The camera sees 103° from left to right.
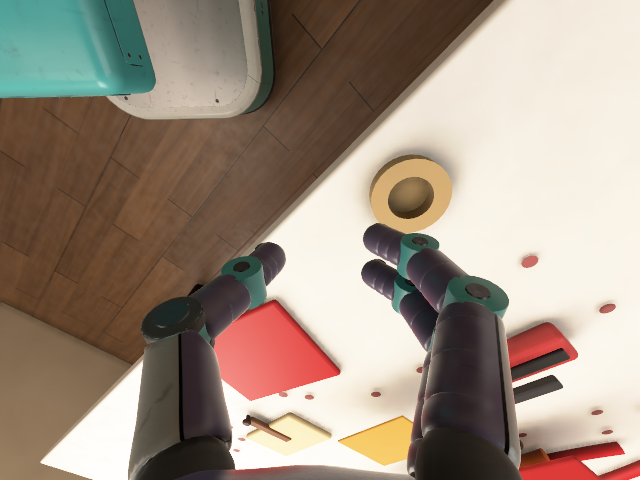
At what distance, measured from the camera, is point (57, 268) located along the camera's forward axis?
4.237 ft

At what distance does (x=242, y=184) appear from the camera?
1003mm

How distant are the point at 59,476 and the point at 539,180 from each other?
6.958 feet

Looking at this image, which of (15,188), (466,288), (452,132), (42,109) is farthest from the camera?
(15,188)

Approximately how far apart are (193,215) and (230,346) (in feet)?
2.873

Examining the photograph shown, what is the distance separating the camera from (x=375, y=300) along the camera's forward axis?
0.312 meters

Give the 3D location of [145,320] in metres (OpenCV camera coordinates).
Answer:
(-0.052, 0.024, 0.075)

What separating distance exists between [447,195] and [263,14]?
0.697 meters

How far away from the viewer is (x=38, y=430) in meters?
1.259

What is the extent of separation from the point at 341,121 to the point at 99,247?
4.103 ft

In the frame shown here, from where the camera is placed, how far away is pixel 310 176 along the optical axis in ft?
3.184

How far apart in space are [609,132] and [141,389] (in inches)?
13.17

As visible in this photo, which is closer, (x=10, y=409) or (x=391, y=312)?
(x=391, y=312)

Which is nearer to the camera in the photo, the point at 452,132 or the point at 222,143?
the point at 452,132

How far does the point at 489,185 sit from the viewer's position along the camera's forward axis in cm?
23.2

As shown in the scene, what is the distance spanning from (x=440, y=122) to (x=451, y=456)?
0.227 meters

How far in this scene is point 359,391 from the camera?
41.7 centimetres

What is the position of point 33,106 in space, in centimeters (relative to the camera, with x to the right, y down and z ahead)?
(-101.5, -47.3, 90.0)

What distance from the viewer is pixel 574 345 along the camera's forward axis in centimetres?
33.2

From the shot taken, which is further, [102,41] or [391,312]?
[391,312]

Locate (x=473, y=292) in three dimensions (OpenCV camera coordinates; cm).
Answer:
(4.2, 1.4, 6.9)

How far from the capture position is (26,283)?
136.0cm

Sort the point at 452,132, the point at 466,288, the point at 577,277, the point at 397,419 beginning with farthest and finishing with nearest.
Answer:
the point at 397,419 > the point at 577,277 > the point at 452,132 > the point at 466,288
